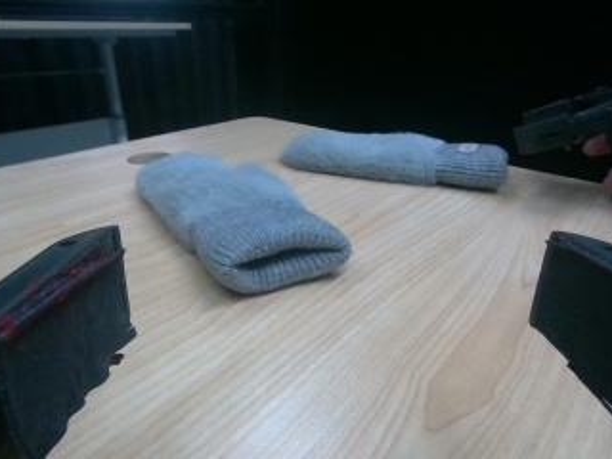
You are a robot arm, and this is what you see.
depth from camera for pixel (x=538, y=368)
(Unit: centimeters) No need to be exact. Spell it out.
Nineteen centimetres.
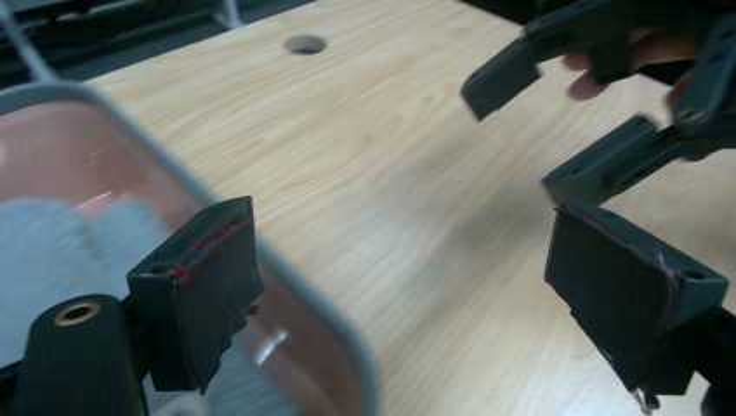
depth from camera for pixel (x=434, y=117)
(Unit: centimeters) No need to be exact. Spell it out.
Thirty-seven centimetres.
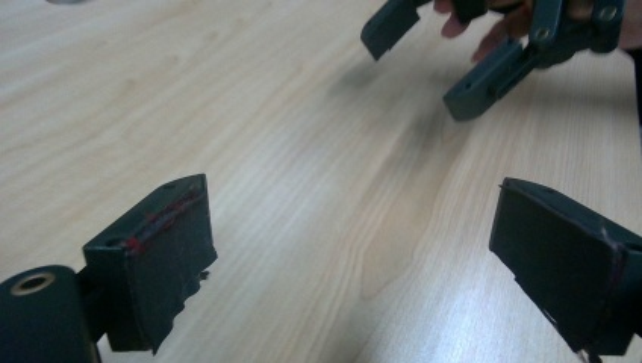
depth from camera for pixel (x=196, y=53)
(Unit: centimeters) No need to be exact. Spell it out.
Twenty-eight centimetres.
